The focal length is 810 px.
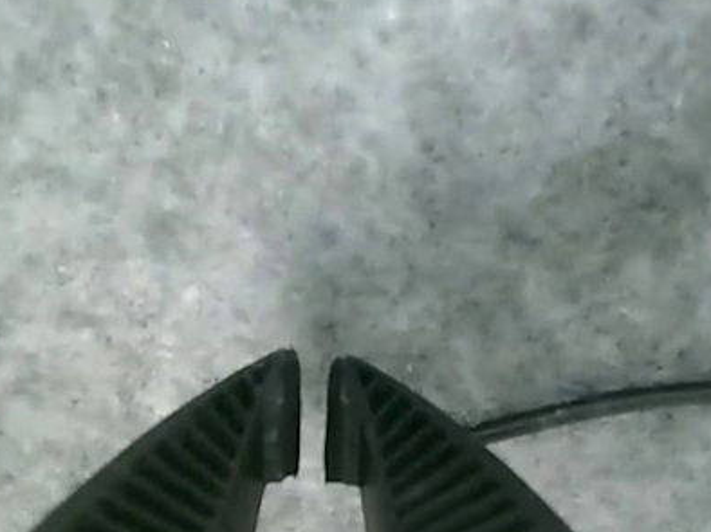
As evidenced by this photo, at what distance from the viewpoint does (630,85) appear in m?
0.11

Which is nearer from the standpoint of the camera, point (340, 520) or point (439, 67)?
point (439, 67)

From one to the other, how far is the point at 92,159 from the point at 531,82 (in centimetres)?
6.1

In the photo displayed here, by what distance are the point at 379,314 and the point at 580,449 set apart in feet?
0.13

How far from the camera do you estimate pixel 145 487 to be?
96 mm

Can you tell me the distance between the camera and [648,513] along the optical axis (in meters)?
0.13

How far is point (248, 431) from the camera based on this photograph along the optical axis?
10.7 centimetres

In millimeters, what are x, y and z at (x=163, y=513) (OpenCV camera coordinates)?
(-22, 28, 93)

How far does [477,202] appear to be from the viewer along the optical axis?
0.378 ft

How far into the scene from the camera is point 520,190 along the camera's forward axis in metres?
0.12

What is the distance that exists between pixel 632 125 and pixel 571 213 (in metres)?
0.01

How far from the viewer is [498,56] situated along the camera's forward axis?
4.24 inches

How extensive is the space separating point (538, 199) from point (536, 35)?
2.3 centimetres

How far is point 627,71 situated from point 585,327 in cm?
3.8

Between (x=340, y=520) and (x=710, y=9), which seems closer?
(x=710, y=9)

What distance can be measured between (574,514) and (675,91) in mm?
70

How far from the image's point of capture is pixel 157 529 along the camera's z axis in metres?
0.09

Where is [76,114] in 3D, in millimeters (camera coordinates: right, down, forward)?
(-38, -21, 111)

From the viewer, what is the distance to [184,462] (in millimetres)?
100

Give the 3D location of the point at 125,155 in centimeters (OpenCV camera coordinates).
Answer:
(-3.2, -1.5, 11.3)

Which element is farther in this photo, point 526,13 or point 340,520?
point 340,520
